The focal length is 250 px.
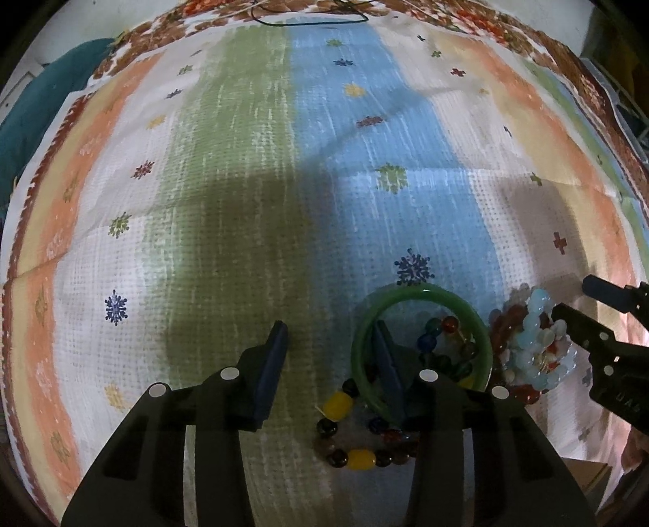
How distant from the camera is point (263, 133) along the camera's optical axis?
160 mm

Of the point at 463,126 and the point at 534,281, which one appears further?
the point at 463,126

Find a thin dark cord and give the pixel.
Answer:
(308, 24)

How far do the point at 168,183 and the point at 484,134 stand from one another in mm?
257

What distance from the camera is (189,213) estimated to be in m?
0.138

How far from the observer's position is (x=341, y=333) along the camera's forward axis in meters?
0.121

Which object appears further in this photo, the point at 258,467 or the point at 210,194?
the point at 210,194

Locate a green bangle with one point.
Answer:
(422, 294)

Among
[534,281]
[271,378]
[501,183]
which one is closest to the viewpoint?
[271,378]

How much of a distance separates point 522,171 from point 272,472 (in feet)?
0.904

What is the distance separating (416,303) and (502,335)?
0.058m

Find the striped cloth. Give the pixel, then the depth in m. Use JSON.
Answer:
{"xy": [283, 182], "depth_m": 0.147}

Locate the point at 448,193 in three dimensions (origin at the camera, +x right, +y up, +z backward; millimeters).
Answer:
(78, 48, -145)

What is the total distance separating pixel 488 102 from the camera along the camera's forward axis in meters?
0.179

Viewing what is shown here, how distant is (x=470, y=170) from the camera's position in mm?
151

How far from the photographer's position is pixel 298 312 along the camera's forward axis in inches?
4.85

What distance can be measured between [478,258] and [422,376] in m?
0.096

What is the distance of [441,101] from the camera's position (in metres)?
0.173

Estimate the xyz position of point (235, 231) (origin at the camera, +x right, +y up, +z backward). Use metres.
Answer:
(-0.054, 0.021, -0.136)

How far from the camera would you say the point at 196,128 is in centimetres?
16.4
